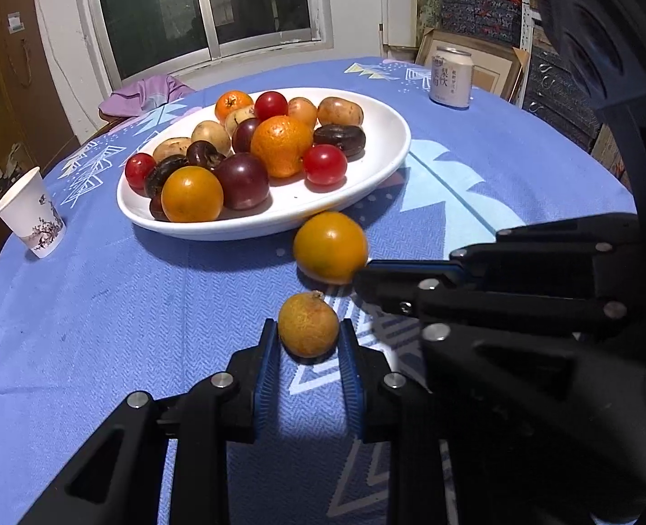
1. I want the one farther from the camera, point (473, 280) or point (438, 146). Answer in JSON.
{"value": "point (438, 146)"}
2. What's the range from the camera to point (259, 280) (meters)? Answer in JSON.
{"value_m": 0.158}
3. depth from camera for point (427, 94)
Answer in meters. Answer in JSON.
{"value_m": 0.374}
4. Which is the far one, point (248, 234) or point (306, 496)? Answer in JSON.
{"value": "point (248, 234)"}
5. What depth does the camera see point (194, 270) at (meters)? Answer in JSON.
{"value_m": 0.166}
6. What distance separates point (427, 94) from point (306, 496) (meters)? Answer in JSON.
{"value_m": 0.501}
